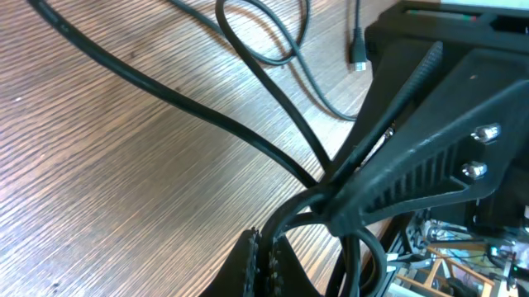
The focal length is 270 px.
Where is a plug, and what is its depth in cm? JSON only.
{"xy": [357, 48], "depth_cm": 33.0}
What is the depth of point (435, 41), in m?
0.100
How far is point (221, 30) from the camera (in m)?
0.220
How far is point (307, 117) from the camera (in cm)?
29.6
